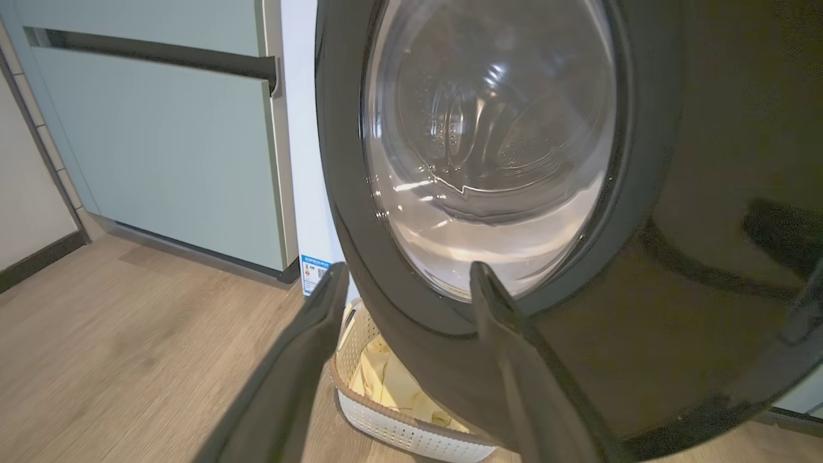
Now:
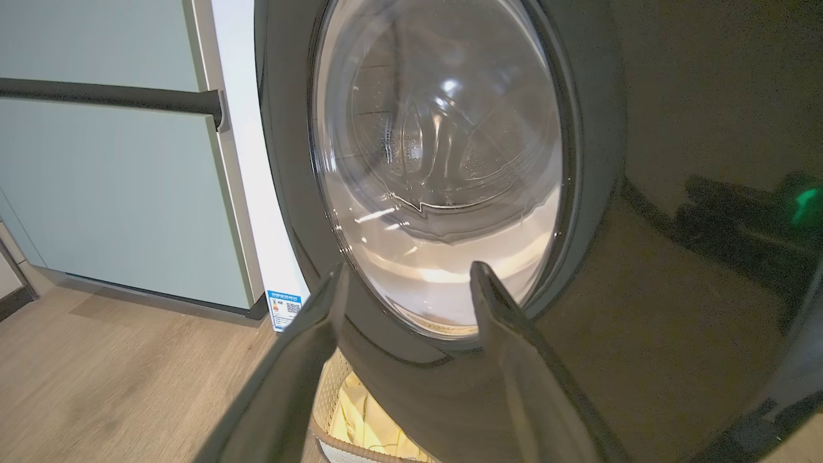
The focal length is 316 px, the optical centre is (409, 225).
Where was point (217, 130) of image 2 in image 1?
[271, 95]
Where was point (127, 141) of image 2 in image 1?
[187, 101]
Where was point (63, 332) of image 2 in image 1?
[112, 275]
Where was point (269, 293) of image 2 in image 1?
[302, 258]
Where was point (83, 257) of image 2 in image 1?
[135, 208]
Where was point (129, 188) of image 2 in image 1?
[184, 145]
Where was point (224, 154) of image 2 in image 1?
[275, 120]
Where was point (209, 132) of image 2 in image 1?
[264, 97]
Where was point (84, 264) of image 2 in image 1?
[136, 214]
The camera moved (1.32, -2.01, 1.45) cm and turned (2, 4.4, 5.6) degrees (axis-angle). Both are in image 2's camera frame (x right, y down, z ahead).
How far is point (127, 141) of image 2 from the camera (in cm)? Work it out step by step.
Same point in image 1: (187, 101)
Lens distortion: too large to triangulate
Depth by eye ≈ 46.0 cm
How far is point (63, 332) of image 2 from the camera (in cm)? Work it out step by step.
Same point in image 1: (112, 275)
Lens distortion: too large to triangulate
Depth by eye ≈ 64.8 cm
